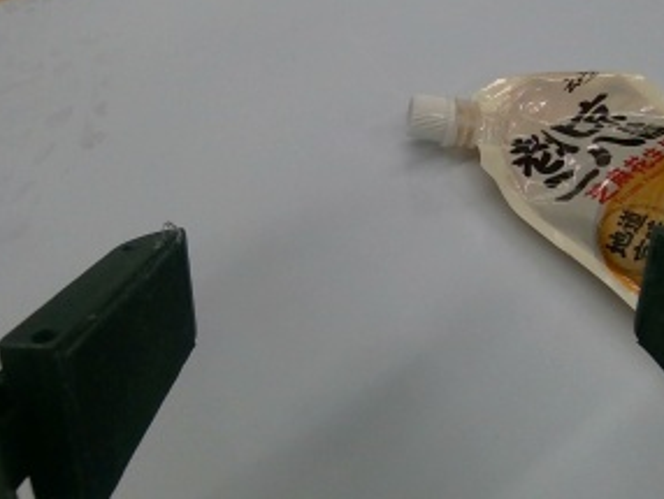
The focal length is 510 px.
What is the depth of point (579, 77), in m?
0.217
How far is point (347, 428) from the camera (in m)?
0.147
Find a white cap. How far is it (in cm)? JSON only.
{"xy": [432, 126], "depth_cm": 19.7}
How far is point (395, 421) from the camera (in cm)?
14.6
